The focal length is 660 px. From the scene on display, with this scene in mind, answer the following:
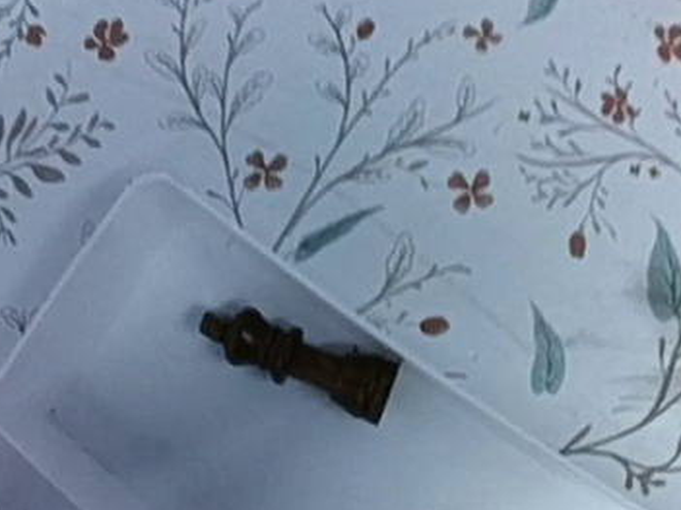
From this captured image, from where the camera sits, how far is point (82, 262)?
0.528 ft

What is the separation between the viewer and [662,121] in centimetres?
19.5

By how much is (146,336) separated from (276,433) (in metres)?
0.05

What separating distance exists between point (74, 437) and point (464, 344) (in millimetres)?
119

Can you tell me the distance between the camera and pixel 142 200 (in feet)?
0.56

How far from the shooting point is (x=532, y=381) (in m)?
0.18

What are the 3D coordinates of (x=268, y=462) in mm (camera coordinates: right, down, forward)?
(-21, 58, 179)

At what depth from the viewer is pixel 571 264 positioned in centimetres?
18.7

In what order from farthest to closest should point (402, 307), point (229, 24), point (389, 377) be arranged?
point (229, 24) → point (402, 307) → point (389, 377)

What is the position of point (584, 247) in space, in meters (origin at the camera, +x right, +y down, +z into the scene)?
(0.073, -0.002, 0.188)

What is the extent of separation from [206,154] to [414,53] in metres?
0.07

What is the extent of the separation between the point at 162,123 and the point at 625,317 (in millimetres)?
157

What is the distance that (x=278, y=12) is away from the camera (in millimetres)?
213

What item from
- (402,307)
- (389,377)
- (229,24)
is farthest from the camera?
(229,24)

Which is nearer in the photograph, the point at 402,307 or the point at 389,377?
the point at 389,377

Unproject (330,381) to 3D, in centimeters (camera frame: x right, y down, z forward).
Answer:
(-0.3, 3.3, 17.0)

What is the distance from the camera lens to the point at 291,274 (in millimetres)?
192

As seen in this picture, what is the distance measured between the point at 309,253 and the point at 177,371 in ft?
0.17

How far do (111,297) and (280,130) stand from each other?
0.235 ft

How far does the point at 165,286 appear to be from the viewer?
193 mm

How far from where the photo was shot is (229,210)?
199 mm

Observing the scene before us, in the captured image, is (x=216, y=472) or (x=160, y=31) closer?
(x=216, y=472)

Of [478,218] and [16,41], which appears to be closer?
[478,218]
